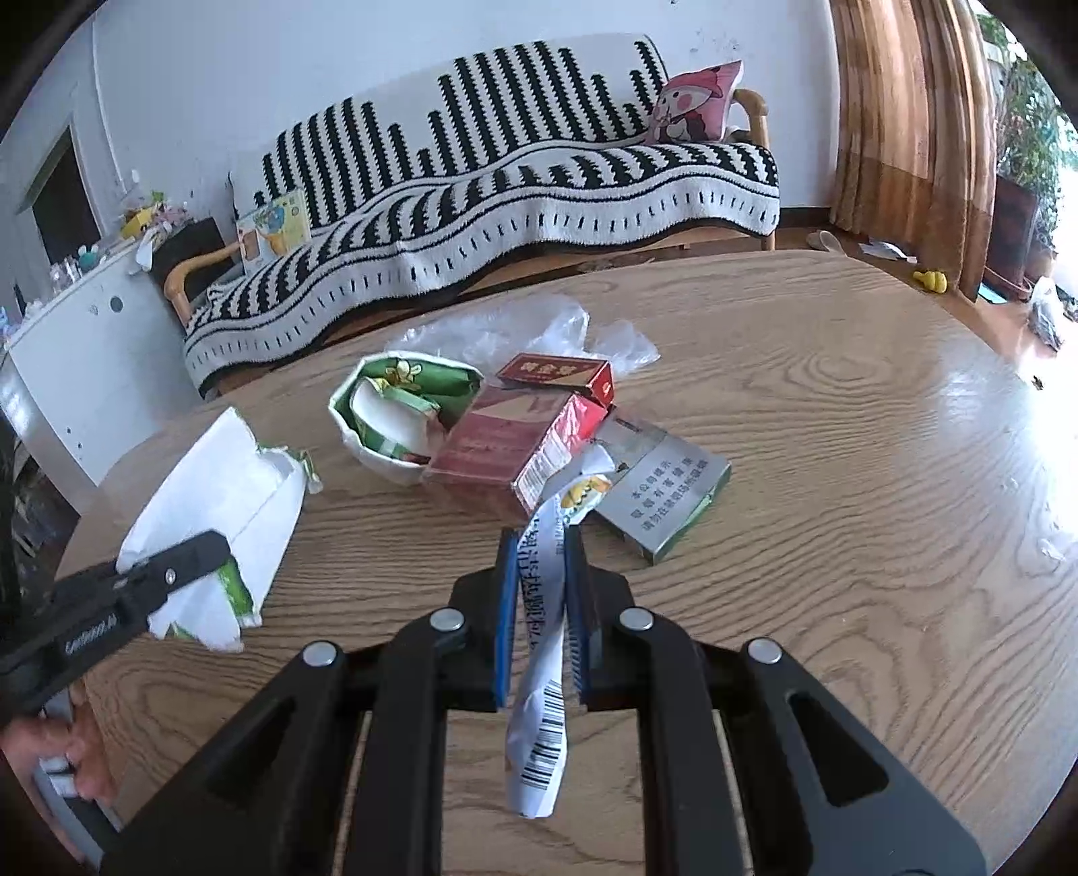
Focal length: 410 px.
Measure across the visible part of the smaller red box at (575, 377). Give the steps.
Real span ≈ 5.9 cm
Edges: (510, 361), (614, 387)
Span in the image = sqrt((614 - 510)^2 + (387 - 361)^2) = 107 px
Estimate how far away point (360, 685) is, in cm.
6.2
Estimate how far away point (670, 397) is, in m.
0.229
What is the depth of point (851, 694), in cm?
9.7
